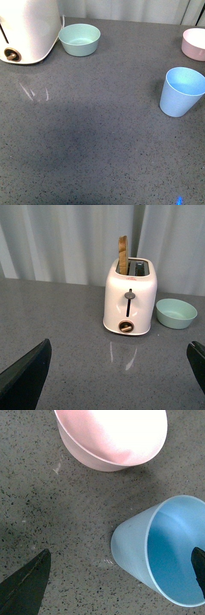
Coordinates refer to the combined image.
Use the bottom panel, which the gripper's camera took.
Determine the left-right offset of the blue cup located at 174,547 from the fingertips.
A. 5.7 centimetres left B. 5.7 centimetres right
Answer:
B.
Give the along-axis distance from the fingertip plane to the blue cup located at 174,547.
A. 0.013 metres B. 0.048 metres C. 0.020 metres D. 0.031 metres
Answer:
B.
